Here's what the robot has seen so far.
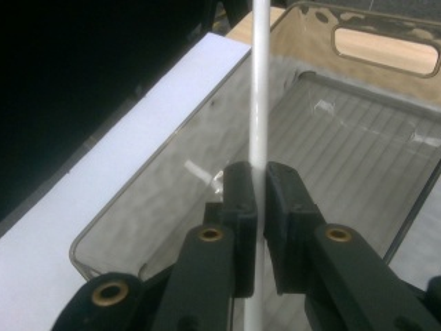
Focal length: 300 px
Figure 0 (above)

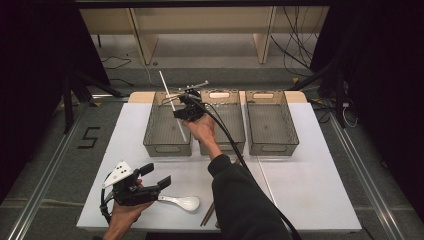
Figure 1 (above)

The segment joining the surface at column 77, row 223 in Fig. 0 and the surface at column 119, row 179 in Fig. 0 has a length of 2.3 inches.
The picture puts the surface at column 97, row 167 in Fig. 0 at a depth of 13.0 inches.
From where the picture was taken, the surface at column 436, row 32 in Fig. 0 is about 7.7 inches away.
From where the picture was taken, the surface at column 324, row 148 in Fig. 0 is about 10.0 inches away.
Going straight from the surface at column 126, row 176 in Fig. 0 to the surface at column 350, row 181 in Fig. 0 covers 8.4 inches.
